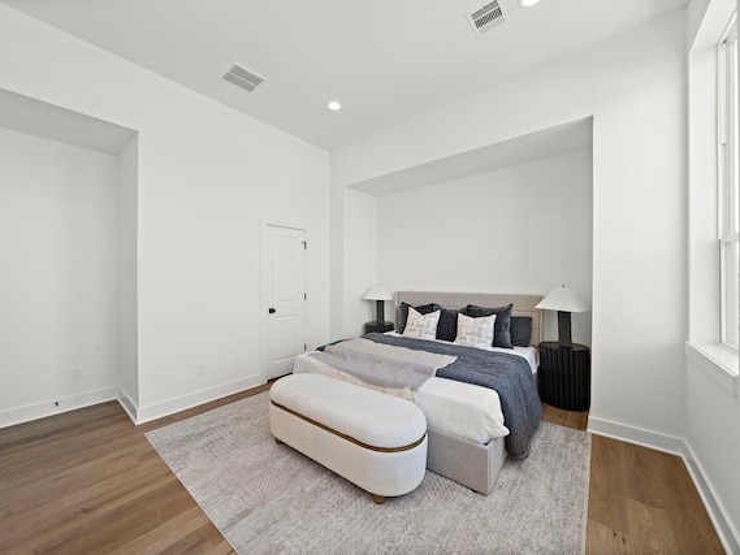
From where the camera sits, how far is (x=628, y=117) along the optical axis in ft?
7.79

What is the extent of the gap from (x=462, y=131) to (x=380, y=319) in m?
2.74

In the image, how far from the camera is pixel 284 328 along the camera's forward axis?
404 cm

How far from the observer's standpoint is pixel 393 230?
4793 mm

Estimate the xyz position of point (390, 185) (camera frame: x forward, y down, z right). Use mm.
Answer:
(4344, -1310, 299)

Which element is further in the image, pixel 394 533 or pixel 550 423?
pixel 550 423

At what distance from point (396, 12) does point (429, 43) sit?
1.36ft

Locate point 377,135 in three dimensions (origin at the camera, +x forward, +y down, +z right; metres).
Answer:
(3.97, -1.83, 0.10)

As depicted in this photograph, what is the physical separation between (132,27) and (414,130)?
8.68 feet

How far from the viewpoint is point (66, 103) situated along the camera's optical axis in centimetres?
245

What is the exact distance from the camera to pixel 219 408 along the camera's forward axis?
3.05 metres

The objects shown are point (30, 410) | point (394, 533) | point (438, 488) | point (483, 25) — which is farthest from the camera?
point (30, 410)

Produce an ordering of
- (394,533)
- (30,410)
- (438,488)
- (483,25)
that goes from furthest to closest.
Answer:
(30,410) → (483,25) → (438,488) → (394,533)

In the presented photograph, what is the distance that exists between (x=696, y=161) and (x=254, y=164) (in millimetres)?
3993

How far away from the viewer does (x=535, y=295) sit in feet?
11.5

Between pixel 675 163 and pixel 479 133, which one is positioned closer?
pixel 675 163

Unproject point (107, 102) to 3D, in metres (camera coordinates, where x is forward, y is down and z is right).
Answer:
(2.63, -1.49, -2.22)

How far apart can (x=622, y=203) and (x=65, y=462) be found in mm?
4587

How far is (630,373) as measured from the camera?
7.81 feet

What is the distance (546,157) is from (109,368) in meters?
5.33

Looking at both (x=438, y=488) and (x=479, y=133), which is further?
(x=479, y=133)

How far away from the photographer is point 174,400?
300cm

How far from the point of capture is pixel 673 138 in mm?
2220
